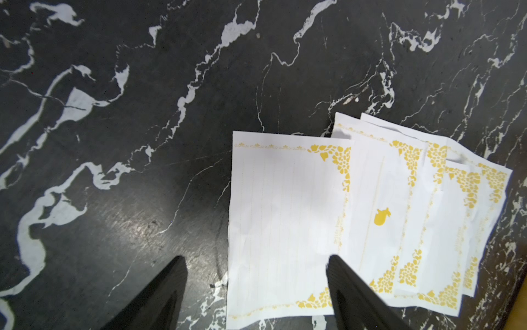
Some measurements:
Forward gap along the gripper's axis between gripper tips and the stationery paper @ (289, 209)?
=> 0.055 m
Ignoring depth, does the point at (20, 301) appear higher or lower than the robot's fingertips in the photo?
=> lower
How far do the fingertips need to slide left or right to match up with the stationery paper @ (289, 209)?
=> 0.026 m to the right
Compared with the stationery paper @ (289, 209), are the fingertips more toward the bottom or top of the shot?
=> bottom
